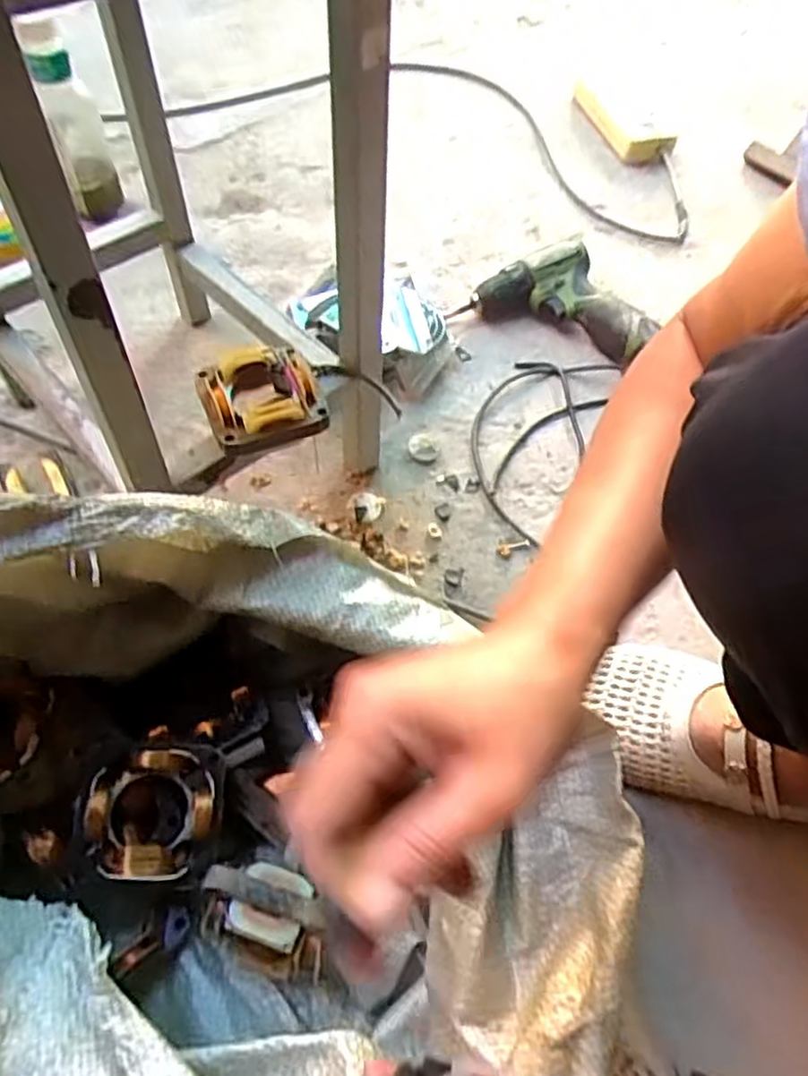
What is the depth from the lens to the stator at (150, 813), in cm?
42.5
